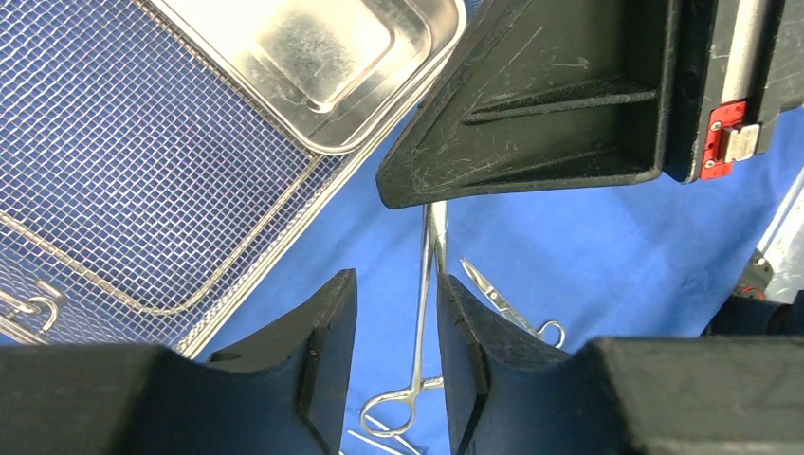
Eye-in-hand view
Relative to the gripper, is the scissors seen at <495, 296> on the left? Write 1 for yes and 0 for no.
0
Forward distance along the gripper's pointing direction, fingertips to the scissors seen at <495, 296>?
~104 millimetres
